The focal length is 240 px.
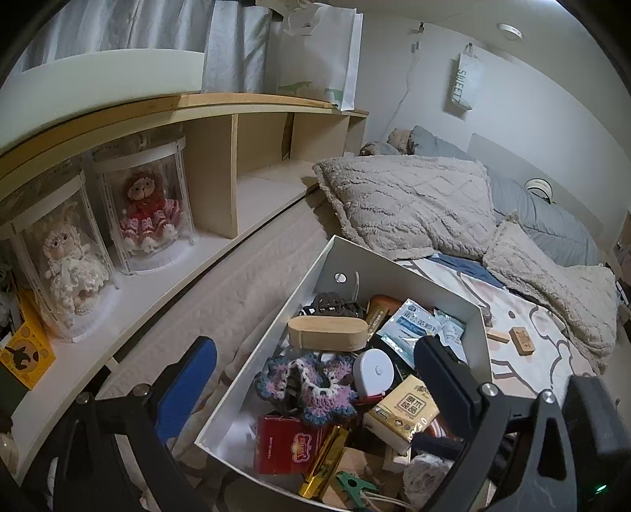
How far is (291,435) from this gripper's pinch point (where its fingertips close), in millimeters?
116

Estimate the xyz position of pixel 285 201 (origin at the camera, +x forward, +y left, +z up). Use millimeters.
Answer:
(638, 73, 189)

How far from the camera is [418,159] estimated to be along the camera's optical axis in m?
0.719

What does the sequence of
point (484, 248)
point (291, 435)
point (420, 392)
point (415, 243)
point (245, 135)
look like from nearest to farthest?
point (291, 435) → point (420, 392) → point (415, 243) → point (484, 248) → point (245, 135)

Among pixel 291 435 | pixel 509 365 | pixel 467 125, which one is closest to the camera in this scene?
pixel 291 435

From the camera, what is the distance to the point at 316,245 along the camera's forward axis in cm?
54.5

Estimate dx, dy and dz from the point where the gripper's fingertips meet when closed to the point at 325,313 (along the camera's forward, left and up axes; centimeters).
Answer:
(17.4, -1.7, -1.9)

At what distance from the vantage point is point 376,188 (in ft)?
1.886

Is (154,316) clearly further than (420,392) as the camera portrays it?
Yes

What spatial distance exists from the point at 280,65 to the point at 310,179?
1.471 feet

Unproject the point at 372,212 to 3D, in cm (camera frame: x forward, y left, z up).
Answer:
(53.7, -13.8, 13.5)

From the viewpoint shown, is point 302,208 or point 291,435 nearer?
point 291,435

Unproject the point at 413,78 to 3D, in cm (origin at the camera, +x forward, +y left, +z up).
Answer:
(85.6, -50.9, 97.6)

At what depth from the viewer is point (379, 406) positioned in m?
0.193

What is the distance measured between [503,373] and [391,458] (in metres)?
0.355

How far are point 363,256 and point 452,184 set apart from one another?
1.880 feet

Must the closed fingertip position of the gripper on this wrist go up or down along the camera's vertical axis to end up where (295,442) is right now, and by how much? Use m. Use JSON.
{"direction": "down", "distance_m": 0.113}

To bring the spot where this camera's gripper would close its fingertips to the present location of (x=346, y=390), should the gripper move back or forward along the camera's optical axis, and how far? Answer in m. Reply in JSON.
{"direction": "forward", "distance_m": 0.087}

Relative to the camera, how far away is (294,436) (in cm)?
17.4

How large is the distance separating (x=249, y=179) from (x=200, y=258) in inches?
17.51

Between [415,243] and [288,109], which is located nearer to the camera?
[288,109]

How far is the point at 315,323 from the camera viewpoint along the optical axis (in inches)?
10.65

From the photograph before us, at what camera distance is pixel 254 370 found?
0.211 meters

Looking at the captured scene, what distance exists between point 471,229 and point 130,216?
0.892m

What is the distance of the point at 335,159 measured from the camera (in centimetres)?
68.2

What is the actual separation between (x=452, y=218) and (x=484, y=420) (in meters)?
0.727

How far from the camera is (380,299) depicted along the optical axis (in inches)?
14.07
